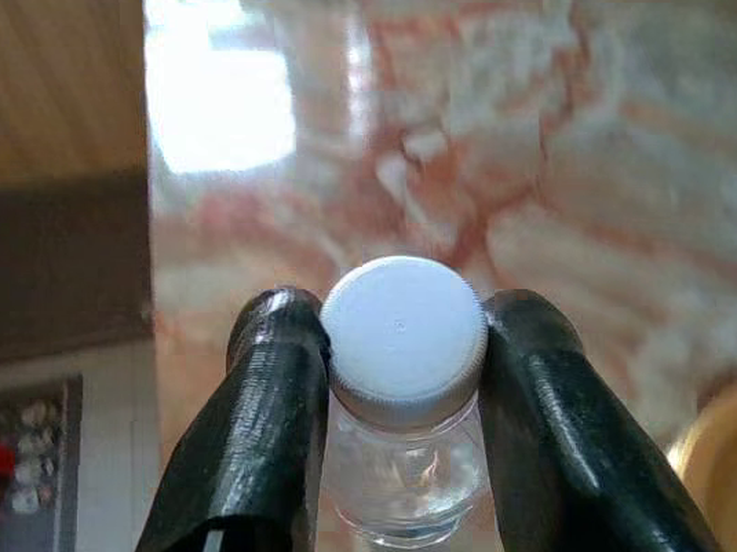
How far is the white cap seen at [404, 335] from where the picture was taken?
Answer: 9.3 centimetres
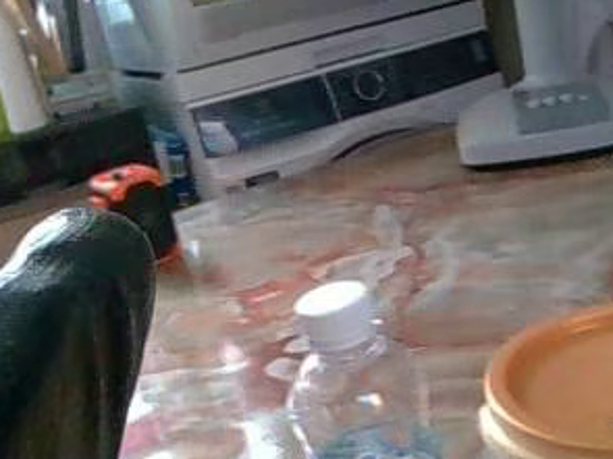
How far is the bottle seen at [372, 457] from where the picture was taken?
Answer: 33.9 centimetres
